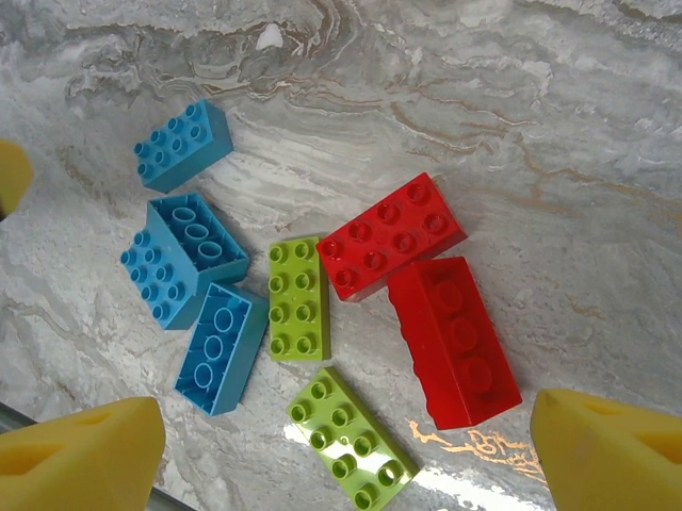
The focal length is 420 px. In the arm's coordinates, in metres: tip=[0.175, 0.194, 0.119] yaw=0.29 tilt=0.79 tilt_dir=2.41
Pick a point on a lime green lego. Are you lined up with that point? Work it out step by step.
Lime green lego: at (366, 460)
Where the gripper would land if lowered vertically: (437, 384)
Gap right in the picture ~ -0.042 m
Gap up in the picture ~ -0.036 m
Picture right, in the arm's axes = (cos(yaw), sin(yaw)) = (cos(0.29), sin(0.29)) = (0.958, 0.286)
Picture up, in the arm's axes = (-sin(yaw), cos(yaw)) = (-0.286, 0.958)
Move = gap right * picture right + gap up * picture up = -0.042 * (0.958, 0.286) + (-0.036) * (-0.286, 0.958) = (-0.030, -0.046) m
Goal = tip + move = (0.175, 0.194) + (-0.030, -0.046) = (0.145, 0.148) m
Length of the move = sqrt((-0.030)**2 + (-0.046)**2) = 0.055 m
Lined up (within 0.02 m)? 0.055 >= 0.02, so no
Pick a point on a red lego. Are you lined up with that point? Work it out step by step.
Red lego: at (463, 372)
Where the gripper would land if lowered vertically: (437, 384)
Gap right in the picture ~ 0.010 m
Gap up in the picture ~ 0.004 m
Picture right, in the arm's axes = (cos(yaw), sin(yaw)) = (cos(0.29), sin(0.29)) = (0.958, 0.286)
Picture up, in the arm's axes = (-sin(yaw), cos(yaw)) = (-0.286, 0.958)
Move = gap right * picture right + gap up * picture up = 0.010 * (0.958, 0.286) + 0.004 * (-0.286, 0.958) = (0.008, 0.007) m
Goal = tip + move = (0.175, 0.194) + (0.008, 0.007) = (0.183, 0.201) m
Length of the move = sqrt(0.008**2 + 0.007**2) = 0.011 m
Lined up (within 0.02 m)? 0.011 < 0.02, so yes
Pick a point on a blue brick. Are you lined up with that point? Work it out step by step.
Blue brick: at (193, 141)
Where the gripper would land if lowered vertically: (437, 384)
Gap right in the picture ~ -0.145 m
Gap up in the picture ~ 0.141 m
Picture right, in the arm's axes = (cos(yaw), sin(yaw)) = (cos(0.29), sin(0.29)) = (0.958, 0.286)
Picture up, in the arm's axes = (-sin(yaw), cos(yaw)) = (-0.286, 0.958)
Move = gap right * picture right + gap up * picture up = -0.145 * (0.958, 0.286) + 0.141 * (-0.286, 0.958) = (-0.179, 0.094) m
Goal = tip + move = (0.175, 0.194) + (-0.179, 0.094) = (-0.004, 0.288) m
Length of the move = sqrt((-0.179)**2 + 0.094**2) = 0.202 m
Lined up (within 0.02 m)? 0.202 >= 0.02, so no
